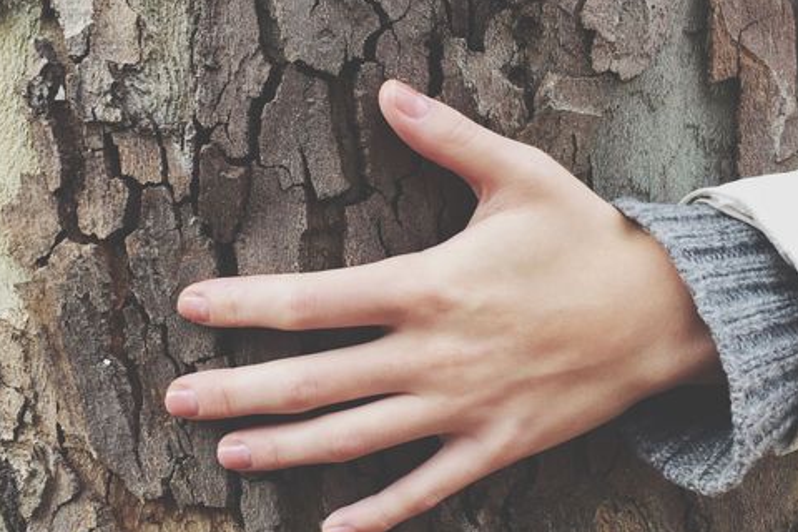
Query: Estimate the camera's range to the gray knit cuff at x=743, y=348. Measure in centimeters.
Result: 43.7 cm
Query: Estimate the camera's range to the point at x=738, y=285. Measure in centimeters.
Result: 44.5 cm
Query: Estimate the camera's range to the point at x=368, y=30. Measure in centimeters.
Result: 44.5 cm
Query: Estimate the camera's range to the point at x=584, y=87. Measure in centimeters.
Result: 46.2 cm
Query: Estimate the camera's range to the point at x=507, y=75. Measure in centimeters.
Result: 45.9 cm
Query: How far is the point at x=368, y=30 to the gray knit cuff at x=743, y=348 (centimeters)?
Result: 16.2 cm
